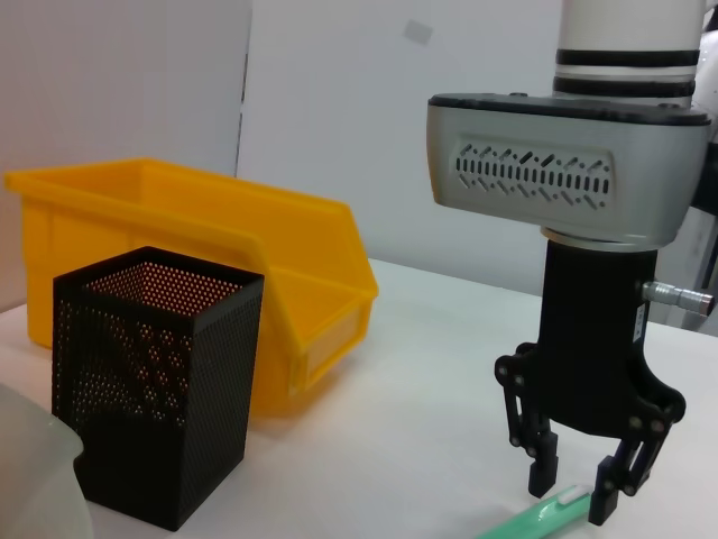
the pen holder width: 3.8 in
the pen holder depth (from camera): 11.6 in
